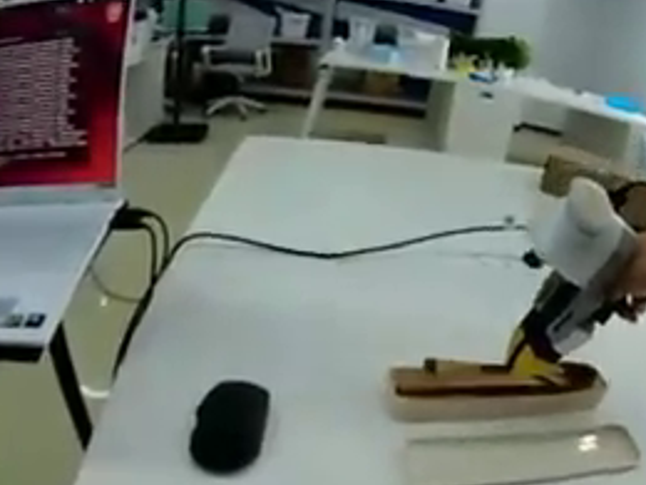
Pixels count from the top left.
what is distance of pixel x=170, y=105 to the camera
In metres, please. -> Looks like 4.697m.
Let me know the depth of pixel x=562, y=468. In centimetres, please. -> Close to 40.4cm.
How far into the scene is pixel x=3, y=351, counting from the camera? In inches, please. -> 14.2in or so.
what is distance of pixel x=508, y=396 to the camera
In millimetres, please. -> Roughly 465mm from the viewpoint.
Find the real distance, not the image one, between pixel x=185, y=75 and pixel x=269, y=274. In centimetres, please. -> My estimate is 441.5cm.
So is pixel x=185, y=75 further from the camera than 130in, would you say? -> yes
